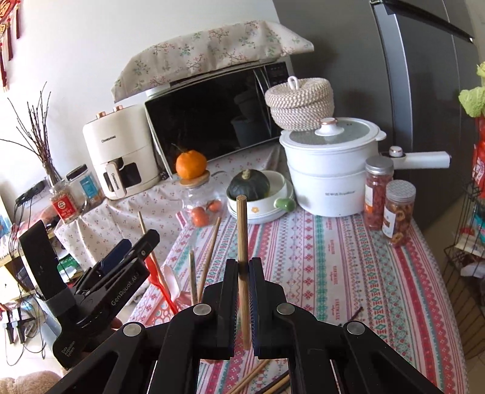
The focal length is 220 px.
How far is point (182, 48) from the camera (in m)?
0.495
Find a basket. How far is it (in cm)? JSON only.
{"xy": [299, 104], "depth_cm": 44.5}
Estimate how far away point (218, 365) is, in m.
0.277
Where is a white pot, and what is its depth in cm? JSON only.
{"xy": [332, 196], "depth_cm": 45.0}
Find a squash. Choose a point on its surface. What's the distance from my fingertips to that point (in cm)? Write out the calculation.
Where the fingertips would meet: pixel (245, 265), depth ≈ 12.9 cm
Squash: pixel (251, 184), depth ≈ 53.3 cm
Ahead = object depth − fingertip depth = 53.3 − 12.9 = 40.4 cm
Right of the fingertips ≈ 1.8 cm
Down from the fingertips ≈ -8.3 cm
Total distance = √(ahead² + right² + down²) = √(40.4² + 1.8² + (-8.3)²) = 41.3 cm
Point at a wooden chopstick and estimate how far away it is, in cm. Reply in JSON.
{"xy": [218, 222], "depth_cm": 57.0}
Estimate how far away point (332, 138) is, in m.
0.439
